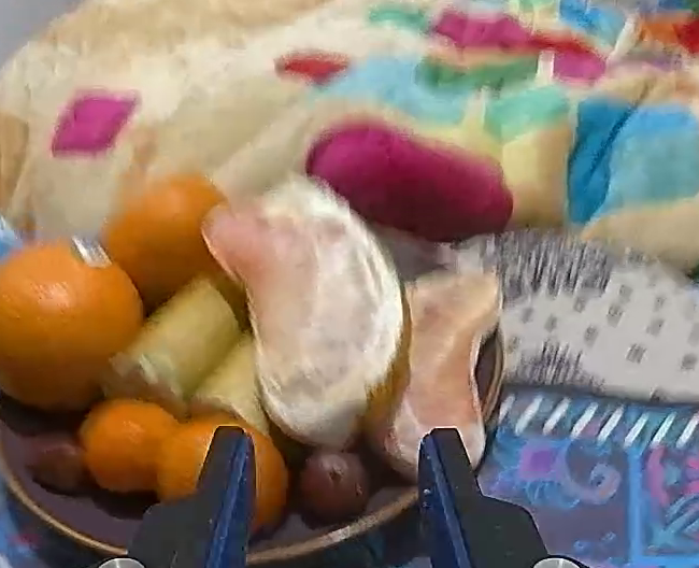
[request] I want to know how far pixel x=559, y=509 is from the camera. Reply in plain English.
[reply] The image puts pixel x=559, y=509 at a depth of 194 millimeters.
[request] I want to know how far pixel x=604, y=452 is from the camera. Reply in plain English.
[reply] The image puts pixel x=604, y=452 at a depth of 210 millimeters.
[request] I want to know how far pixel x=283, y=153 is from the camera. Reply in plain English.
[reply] The image puts pixel x=283, y=153 at a depth of 497 millimeters.
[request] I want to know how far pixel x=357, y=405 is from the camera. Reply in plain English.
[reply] The image puts pixel x=357, y=405 at a depth of 181 millimeters.
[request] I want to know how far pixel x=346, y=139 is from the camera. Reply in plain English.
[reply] The image puts pixel x=346, y=139 at a depth of 473 millimeters.
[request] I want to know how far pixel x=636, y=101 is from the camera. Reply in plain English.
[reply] The image puts pixel x=636, y=101 at a depth of 545 millimeters.
